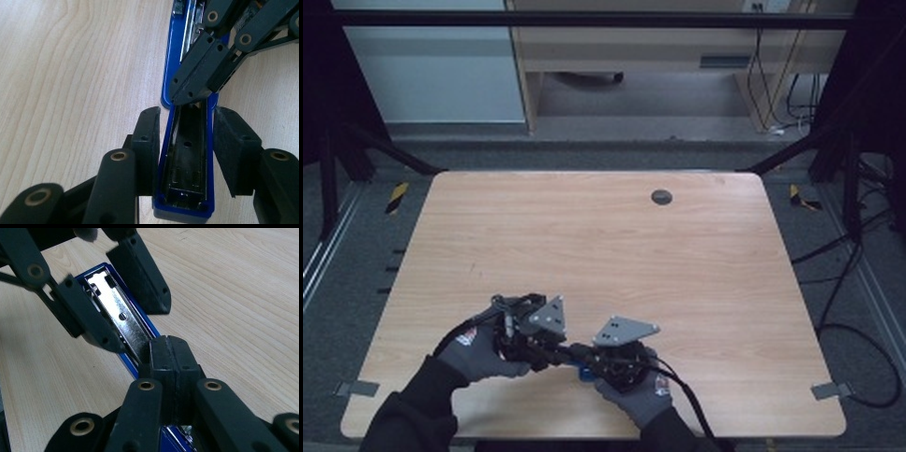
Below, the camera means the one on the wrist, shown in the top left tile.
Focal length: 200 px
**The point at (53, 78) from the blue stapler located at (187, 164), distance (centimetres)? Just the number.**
16.8

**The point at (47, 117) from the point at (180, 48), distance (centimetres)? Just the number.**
13.7

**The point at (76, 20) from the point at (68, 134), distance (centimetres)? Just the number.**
11.6

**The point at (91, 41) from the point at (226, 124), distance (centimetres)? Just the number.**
17.0

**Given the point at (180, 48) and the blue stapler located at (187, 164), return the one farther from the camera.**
point at (180, 48)

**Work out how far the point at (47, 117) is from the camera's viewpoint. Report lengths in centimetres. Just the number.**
19.4

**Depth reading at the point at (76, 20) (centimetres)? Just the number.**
21.2

